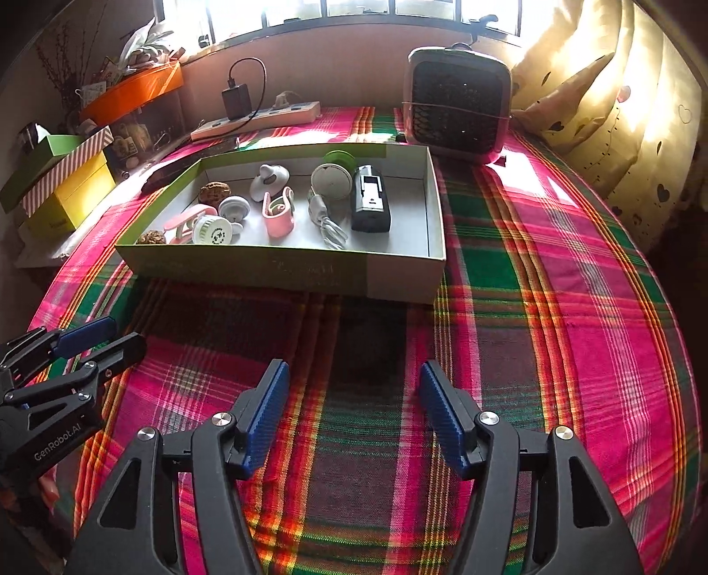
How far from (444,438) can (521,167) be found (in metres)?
0.338

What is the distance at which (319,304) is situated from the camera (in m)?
0.154

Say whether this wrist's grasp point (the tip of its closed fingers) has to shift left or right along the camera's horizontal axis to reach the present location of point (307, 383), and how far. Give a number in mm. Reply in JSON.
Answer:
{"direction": "left", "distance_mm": 23}

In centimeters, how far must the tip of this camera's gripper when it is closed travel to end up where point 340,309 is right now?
3.7

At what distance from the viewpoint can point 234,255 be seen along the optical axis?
0.462ft

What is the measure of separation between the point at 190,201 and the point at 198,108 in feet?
1.681

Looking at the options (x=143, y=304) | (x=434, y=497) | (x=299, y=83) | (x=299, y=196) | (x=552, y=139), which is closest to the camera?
(x=434, y=497)

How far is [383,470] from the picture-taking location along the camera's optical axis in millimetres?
99

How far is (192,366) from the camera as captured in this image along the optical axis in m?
0.132

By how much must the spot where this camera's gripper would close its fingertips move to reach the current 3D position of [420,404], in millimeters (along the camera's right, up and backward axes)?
(30, -13, 13)

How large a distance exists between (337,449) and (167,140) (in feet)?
2.368

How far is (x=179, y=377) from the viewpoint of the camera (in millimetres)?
128

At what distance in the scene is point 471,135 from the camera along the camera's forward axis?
22.8cm

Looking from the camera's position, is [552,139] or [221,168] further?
[552,139]

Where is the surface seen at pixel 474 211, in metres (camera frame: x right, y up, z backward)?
(0.102, 0.071, -0.204)

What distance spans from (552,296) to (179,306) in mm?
253

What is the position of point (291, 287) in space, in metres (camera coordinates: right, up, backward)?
(-0.035, 0.005, -0.155)

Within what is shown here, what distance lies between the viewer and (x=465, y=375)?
4.84 inches

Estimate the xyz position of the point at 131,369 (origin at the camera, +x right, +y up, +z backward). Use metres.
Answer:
(-0.145, -0.048, -0.130)

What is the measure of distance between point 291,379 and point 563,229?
0.258 metres

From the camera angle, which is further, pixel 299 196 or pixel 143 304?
pixel 299 196

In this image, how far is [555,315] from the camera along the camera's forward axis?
0.453ft

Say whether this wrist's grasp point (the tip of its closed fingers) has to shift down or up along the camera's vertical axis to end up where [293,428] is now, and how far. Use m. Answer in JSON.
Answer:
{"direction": "down", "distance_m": 0.024}

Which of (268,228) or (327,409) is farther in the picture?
(268,228)

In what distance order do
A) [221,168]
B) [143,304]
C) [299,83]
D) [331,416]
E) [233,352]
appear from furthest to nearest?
[299,83], [221,168], [143,304], [233,352], [331,416]

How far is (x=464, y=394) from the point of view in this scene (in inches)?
3.47

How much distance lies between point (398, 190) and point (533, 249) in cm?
12.2
